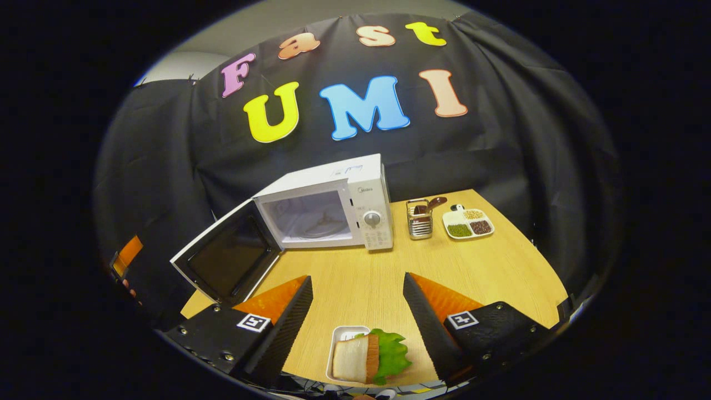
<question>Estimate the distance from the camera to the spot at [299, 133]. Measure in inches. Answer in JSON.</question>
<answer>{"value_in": 28.4}</answer>
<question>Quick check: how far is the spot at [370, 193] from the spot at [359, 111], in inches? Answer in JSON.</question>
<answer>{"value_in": 19.5}</answer>
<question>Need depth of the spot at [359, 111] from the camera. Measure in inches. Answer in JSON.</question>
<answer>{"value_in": 26.7}</answer>
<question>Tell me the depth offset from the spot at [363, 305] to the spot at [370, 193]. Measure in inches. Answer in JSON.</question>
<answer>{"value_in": 3.7}</answer>
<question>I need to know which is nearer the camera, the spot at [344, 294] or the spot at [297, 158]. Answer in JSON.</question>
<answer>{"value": "spot at [344, 294]"}</answer>
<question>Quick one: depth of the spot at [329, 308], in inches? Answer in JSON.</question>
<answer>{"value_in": 13.2}</answer>
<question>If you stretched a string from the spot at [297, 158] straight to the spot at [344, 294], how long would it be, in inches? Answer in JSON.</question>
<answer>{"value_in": 26.6}</answer>
